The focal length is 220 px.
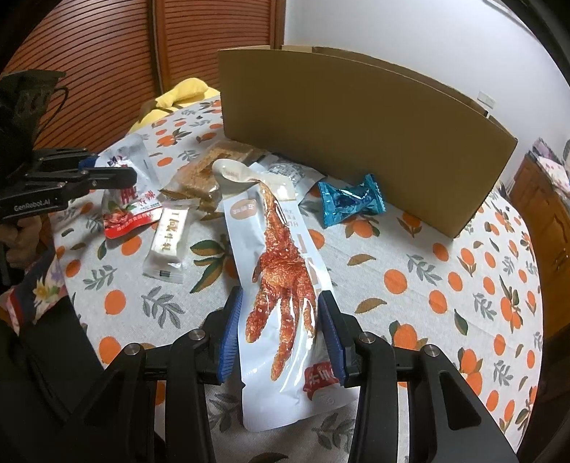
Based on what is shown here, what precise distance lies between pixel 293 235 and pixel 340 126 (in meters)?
0.114

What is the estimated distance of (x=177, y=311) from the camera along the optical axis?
0.127 m

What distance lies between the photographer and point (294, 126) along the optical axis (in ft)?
0.681

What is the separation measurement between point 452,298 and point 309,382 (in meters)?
0.137

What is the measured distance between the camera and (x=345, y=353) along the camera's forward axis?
0.069 m

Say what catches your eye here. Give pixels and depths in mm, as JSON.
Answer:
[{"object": "white nougat bar", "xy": [169, 242], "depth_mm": 141}, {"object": "pouch", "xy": [131, 209], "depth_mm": 165}, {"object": "blue candy", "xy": [350, 205], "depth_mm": 179}, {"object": "long white chicken-foot packet", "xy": [283, 285], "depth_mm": 111}]

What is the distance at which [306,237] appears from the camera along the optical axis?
141 mm

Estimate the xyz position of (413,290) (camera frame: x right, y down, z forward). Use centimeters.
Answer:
(9.7, 4.4, 14.5)

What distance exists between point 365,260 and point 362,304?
3.6 cm

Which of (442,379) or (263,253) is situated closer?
(442,379)

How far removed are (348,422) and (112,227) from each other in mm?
229

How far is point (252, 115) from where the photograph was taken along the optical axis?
0.226 metres

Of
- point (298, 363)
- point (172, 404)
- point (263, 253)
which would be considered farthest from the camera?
point (263, 253)

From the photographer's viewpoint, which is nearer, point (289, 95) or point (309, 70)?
point (309, 70)

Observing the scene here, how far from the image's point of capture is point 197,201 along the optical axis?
16.7 cm

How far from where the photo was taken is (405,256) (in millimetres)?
165

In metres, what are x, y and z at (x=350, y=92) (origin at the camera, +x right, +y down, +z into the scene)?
(0.053, -0.113, 0.151)

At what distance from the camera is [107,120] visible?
1.713ft
